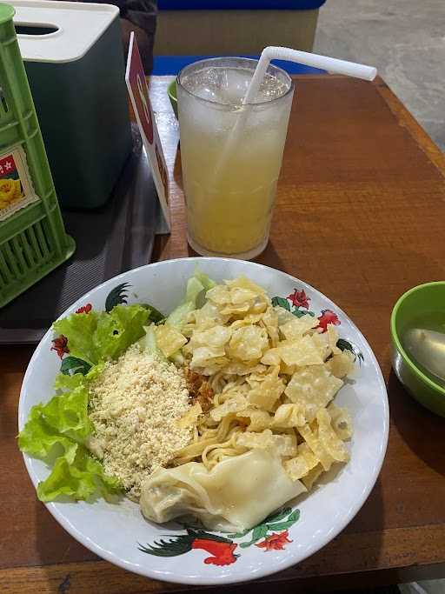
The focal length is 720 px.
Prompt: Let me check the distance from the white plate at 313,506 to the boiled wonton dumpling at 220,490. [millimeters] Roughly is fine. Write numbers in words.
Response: fifty-three millimetres

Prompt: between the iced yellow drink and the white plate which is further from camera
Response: the iced yellow drink

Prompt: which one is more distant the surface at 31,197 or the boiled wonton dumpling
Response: the surface at 31,197

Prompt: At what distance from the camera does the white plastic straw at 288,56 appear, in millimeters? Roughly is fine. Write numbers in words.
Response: four hundred sixty-seven millimetres

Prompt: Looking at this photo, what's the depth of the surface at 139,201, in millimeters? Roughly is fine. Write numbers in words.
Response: six hundred three millimetres

